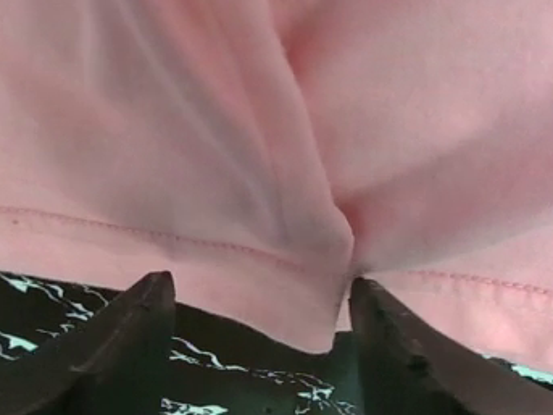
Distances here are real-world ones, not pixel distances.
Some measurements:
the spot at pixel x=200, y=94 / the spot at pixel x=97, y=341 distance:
0.052 m
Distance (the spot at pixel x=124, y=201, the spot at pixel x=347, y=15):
0.072 m
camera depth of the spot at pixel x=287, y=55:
0.121 m
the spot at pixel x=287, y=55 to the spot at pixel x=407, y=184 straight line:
0.038 m
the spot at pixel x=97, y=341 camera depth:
0.098 m
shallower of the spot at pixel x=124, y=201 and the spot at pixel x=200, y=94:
the spot at pixel x=200, y=94
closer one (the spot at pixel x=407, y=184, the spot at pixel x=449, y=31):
the spot at pixel x=449, y=31
